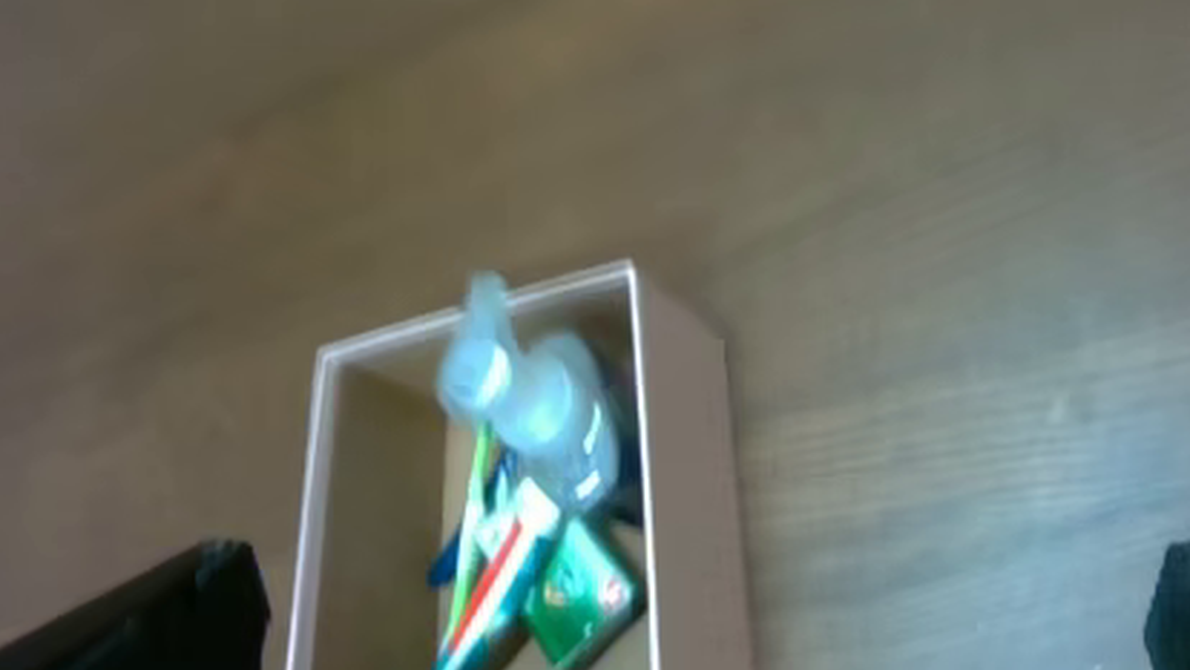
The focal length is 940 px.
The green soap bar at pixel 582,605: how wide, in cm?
5.6
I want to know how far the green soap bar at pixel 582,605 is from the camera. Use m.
0.449
